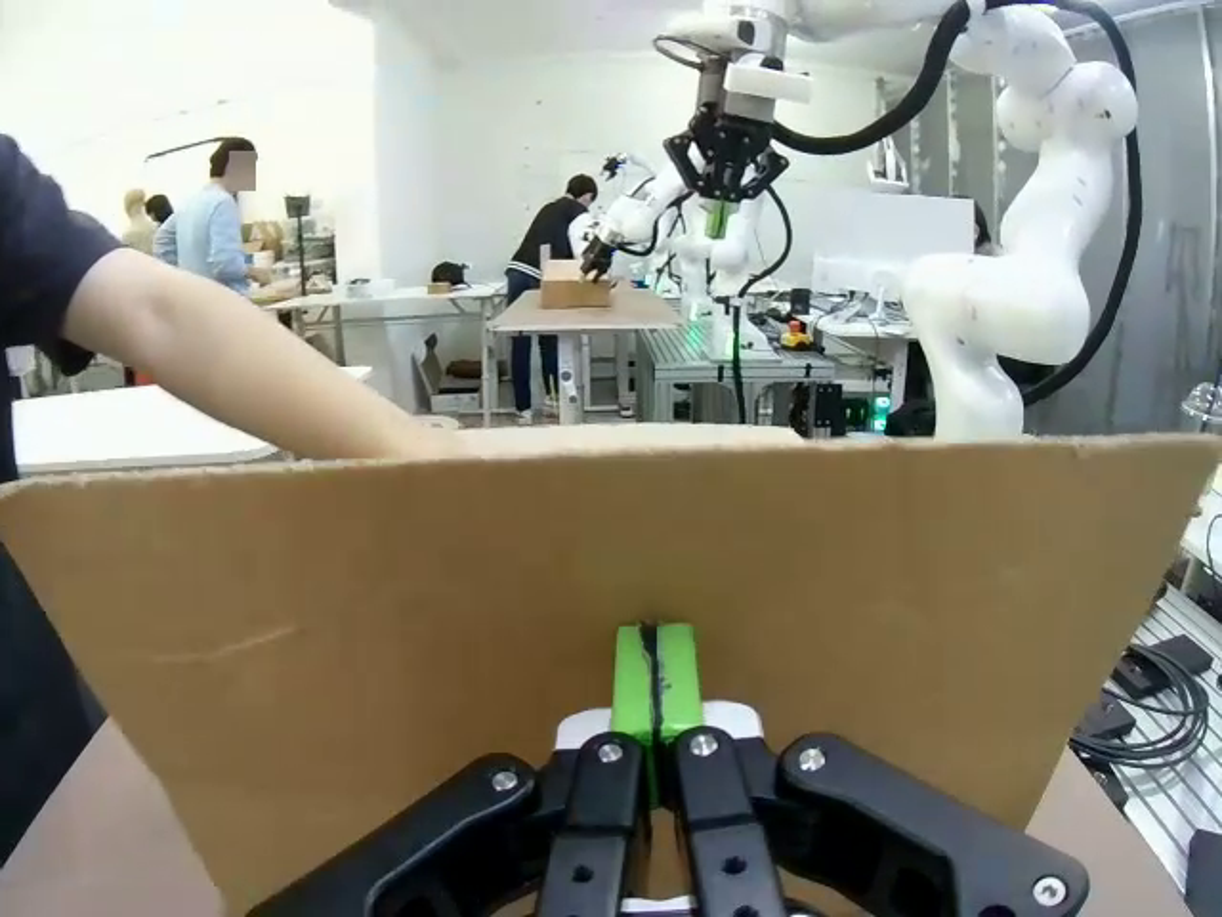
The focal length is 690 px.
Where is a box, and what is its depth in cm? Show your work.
Position in the image: (566, 291)
Endpoints: (543, 284), (610, 284)
Size in the image = 610 - 543 = 67 px
True size ≈ 24.0 cm
Distance from the camera = focal length × true size / size in the image = 690 × 24.0 / 67 = 247.2 cm
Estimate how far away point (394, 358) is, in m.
3.945
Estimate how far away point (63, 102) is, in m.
4.098
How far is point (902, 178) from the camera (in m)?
2.810
